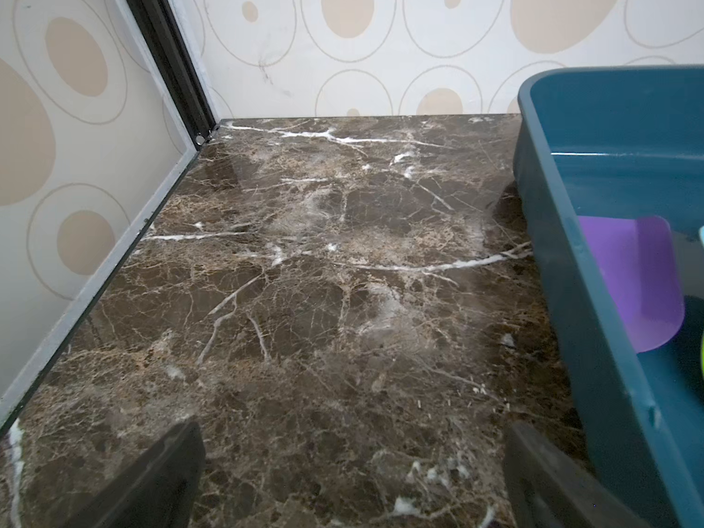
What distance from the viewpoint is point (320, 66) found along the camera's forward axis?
38.5 cm

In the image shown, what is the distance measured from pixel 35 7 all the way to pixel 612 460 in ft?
1.53

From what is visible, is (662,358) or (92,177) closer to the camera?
(662,358)

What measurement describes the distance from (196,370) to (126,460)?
51mm

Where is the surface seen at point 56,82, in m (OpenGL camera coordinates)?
(-0.258, 0.149, -0.272)

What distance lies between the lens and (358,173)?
0.31 metres

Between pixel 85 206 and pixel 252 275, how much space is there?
0.655ft

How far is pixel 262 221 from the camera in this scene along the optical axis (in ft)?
0.91

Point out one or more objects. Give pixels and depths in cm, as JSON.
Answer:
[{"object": "storage box", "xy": [595, 330], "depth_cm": 12.3}]

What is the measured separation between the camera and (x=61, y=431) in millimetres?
180

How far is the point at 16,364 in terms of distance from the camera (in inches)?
9.78

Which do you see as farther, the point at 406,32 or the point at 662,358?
the point at 406,32

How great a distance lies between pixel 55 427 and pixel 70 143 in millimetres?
233

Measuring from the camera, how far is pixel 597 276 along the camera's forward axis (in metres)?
0.13

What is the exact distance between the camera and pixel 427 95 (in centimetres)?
39.3

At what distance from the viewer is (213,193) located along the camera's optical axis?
30.7 centimetres

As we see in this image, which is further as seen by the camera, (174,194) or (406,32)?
(406,32)

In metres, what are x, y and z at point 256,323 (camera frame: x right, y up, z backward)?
(-0.065, -0.038, -0.214)
